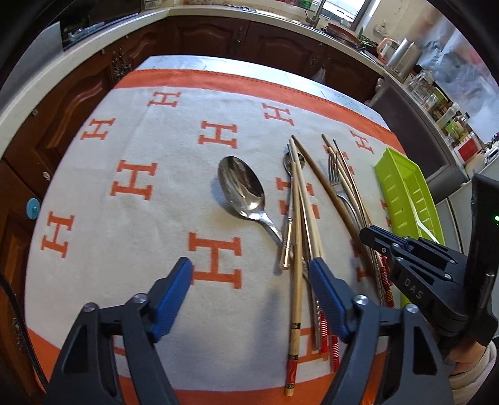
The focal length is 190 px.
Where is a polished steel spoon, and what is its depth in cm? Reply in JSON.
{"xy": [241, 190], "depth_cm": 16.8}
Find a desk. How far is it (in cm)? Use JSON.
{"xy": [187, 62], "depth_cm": 30.6}
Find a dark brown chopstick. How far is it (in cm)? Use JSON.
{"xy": [330, 193], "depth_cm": 21.6}
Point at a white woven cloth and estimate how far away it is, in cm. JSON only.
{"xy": [140, 224], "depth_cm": 15.3}
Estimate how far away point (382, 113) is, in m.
0.704
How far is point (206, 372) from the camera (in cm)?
11.2
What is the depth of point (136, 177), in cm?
17.0
